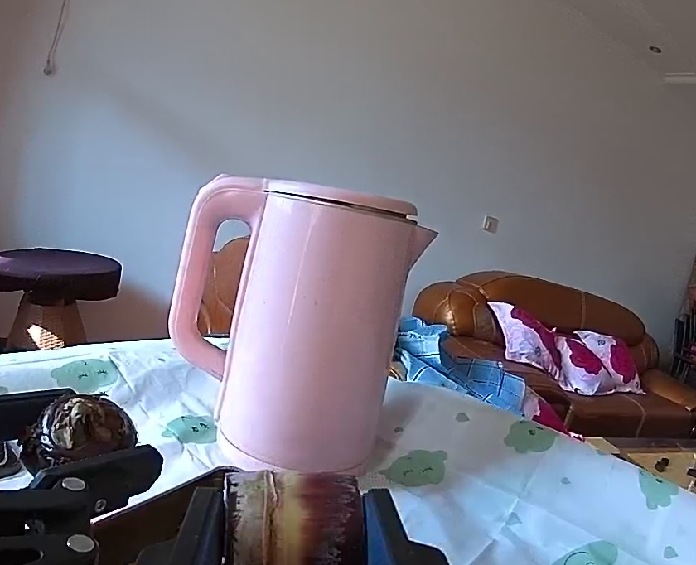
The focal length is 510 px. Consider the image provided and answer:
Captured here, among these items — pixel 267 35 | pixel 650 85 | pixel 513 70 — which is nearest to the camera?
pixel 267 35

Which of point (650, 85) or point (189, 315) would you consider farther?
point (650, 85)

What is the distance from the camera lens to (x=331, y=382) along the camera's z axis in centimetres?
37.4

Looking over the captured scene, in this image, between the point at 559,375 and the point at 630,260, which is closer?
the point at 559,375

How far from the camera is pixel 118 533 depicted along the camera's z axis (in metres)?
0.217

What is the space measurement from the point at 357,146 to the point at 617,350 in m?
1.933

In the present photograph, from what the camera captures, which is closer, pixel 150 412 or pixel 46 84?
pixel 150 412

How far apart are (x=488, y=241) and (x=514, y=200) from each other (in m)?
0.319

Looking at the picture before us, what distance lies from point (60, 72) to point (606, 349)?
10.749 feet

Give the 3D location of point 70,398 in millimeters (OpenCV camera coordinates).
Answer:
(-101, 40, 163)

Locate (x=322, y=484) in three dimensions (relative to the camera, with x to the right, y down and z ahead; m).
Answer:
(-0.005, 0.047, 0.113)

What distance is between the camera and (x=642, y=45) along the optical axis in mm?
3069

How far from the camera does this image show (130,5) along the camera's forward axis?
2.063 meters

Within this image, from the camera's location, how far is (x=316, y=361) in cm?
37.1

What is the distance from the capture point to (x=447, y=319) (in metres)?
2.567

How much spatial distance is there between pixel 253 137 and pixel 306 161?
295 mm

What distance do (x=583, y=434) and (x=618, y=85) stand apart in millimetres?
2559

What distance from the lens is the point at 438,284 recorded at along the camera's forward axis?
2833 mm

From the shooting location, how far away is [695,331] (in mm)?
3356

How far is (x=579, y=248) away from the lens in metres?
3.263

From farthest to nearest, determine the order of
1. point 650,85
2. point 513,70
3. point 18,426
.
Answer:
point 650,85 > point 513,70 > point 18,426

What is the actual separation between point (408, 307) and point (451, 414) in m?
2.388

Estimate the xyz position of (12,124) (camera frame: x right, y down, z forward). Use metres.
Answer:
(-1.535, -0.828, 1.960)
